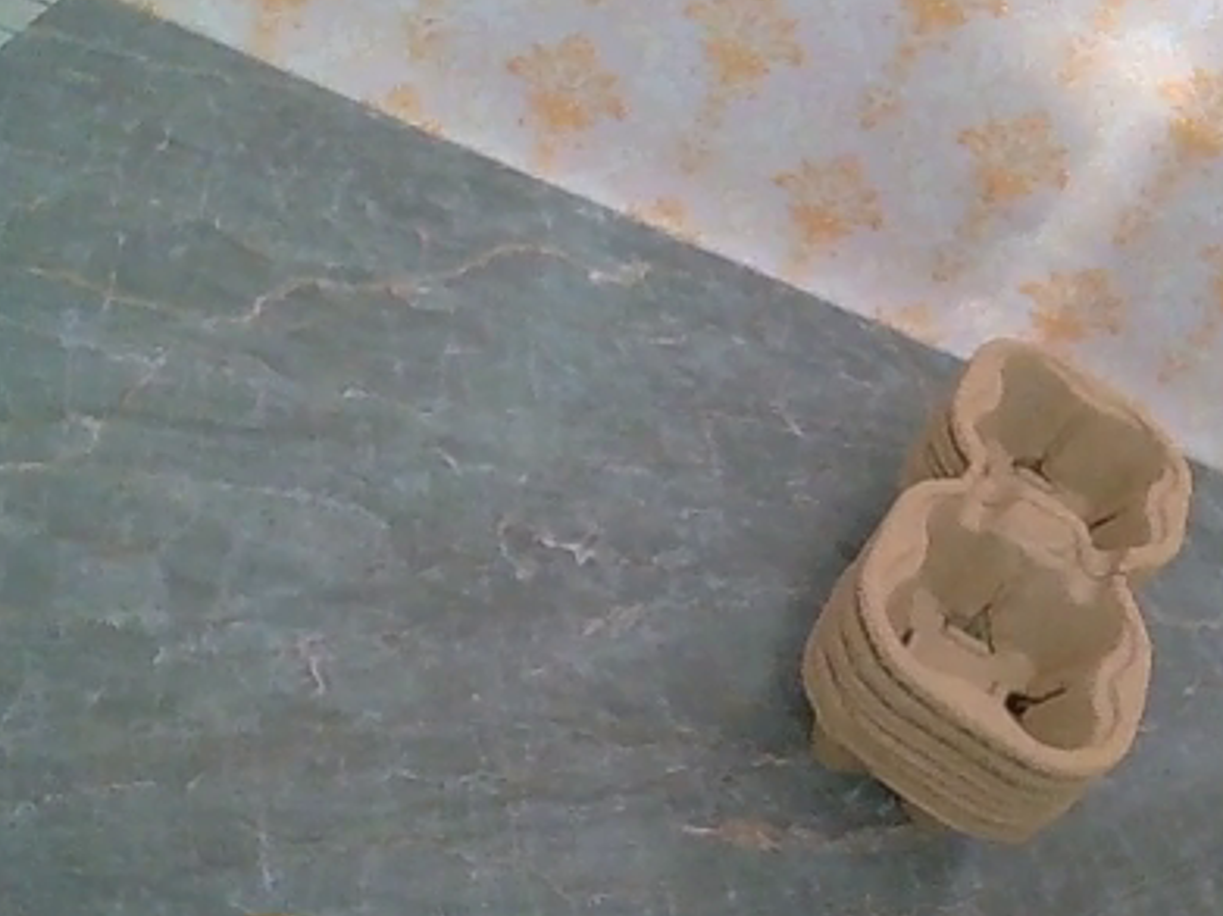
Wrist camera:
Is the brown cup carrier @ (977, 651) wider than what fits between fingers that open to 8 centimetres?
[A] No
[B] Yes
B
Which way must the brown cup carrier move to be centred horizontally in the photo, right or left?
[A] right
[B] left
B
